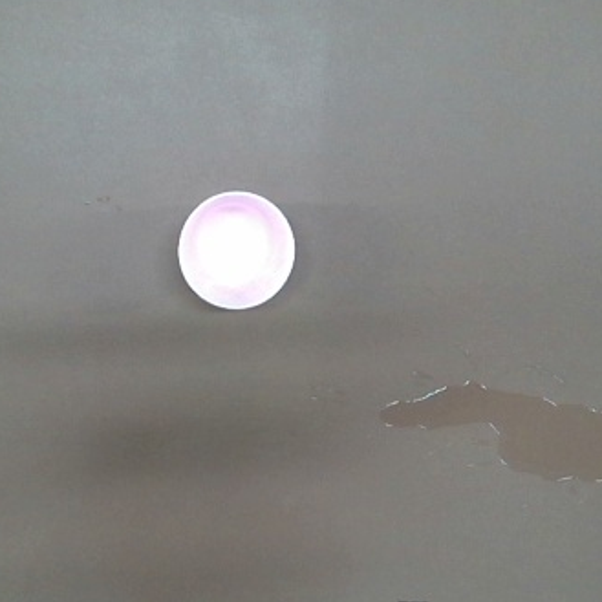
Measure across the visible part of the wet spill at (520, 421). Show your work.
Physical span: about 6.5 cm
Edge pixels: (515, 469), (524, 395)
Span in the image = sqrt((524 - 515)^2 + (469 - 395)^2) = 75 px
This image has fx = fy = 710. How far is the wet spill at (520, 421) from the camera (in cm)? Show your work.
Distance from the camera = focal length * physical span / span in the image = 710 * 6.5 / 75 = 61.5 cm
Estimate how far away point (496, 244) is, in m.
0.554
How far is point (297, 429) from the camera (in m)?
0.583
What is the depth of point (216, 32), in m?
0.506
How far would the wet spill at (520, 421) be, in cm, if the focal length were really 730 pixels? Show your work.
Distance from the camera = focal length * physical span / span in the image = 730 * 6.5 / 75 = 63.3 cm
